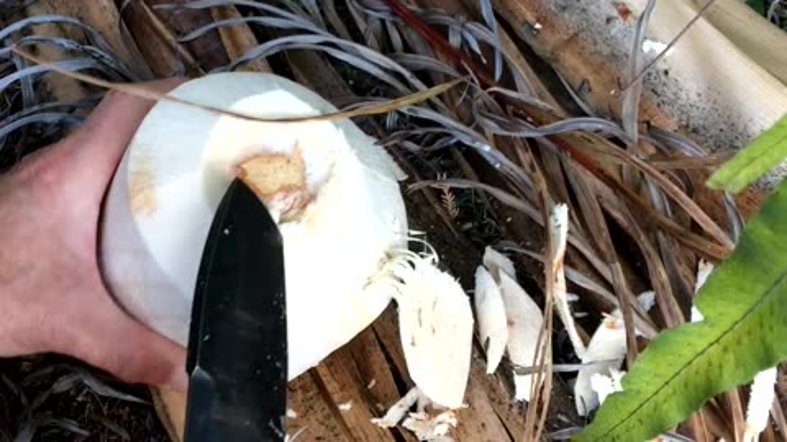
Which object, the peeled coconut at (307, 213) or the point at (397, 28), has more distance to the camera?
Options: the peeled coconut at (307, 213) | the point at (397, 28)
the point at (397, 28)
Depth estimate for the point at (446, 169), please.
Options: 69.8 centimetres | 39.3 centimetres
69.8 centimetres
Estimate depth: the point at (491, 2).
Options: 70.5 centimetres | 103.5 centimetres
70.5 centimetres
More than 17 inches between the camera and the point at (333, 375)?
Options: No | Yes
Yes
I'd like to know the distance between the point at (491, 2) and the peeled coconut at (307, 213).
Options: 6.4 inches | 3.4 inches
6.4 inches
